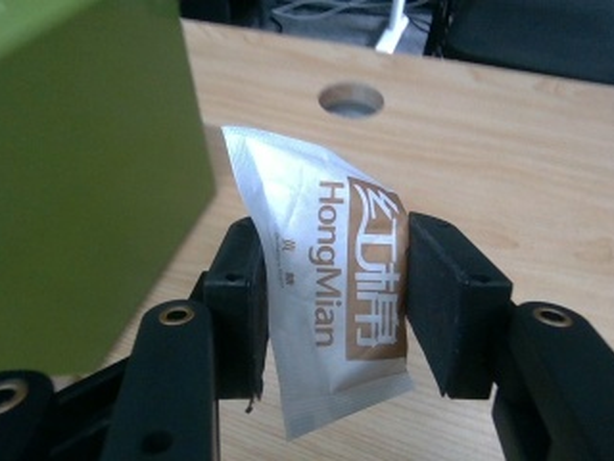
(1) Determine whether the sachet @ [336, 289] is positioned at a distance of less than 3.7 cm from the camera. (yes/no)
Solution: No
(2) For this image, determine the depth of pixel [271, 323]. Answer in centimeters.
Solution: 8.9 cm
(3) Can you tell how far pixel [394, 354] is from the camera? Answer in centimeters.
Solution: 9.2 cm
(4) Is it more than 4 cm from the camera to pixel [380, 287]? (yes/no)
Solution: Yes
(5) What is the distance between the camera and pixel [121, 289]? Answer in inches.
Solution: 7.1 in
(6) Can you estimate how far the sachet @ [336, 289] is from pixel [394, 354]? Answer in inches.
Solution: 0.8 in
